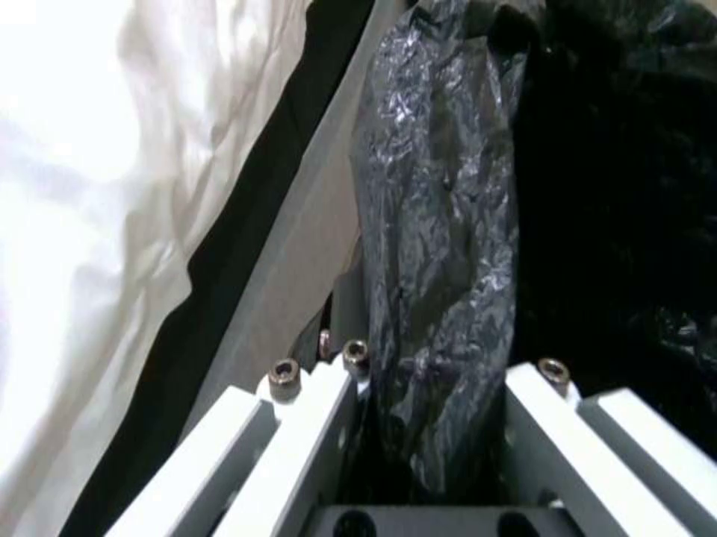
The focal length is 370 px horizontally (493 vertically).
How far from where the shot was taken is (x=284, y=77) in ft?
1.47

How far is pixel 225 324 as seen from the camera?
0.44 meters

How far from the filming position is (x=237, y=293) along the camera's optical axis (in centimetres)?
46.0

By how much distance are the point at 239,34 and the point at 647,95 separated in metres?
0.32

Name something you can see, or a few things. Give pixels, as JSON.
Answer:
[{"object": "crinkled bag", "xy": [438, 246]}]

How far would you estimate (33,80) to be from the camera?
0.624 ft

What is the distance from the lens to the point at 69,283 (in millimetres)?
214

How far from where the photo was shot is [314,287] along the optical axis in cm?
60.3

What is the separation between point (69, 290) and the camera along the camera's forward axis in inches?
8.47

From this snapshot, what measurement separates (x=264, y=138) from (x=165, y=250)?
254 mm

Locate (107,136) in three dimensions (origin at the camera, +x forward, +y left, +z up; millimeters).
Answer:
(224, 156, 62)

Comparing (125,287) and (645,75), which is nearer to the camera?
(645,75)

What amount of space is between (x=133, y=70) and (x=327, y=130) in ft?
1.42

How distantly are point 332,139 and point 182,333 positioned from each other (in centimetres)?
37.4

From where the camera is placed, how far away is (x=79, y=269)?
218 mm

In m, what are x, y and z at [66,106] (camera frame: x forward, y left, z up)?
(0.204, 0.165, 0.069)

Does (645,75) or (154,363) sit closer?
(645,75)

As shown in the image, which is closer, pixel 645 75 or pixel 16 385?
pixel 645 75
